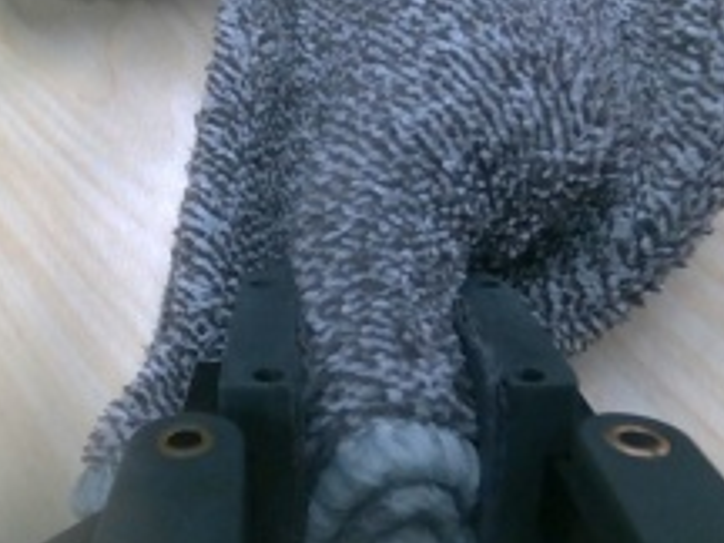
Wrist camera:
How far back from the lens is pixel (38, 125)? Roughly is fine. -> It's roughly 15 cm from the lens.
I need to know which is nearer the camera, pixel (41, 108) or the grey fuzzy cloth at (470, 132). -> The grey fuzzy cloth at (470, 132) is nearer the lens.
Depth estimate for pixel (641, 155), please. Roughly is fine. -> 10 cm, roughly.
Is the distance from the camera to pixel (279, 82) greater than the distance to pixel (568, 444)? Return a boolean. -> True
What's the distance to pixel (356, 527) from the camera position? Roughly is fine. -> I'd say 7 cm.
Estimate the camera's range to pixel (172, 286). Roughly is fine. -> About 9 cm.
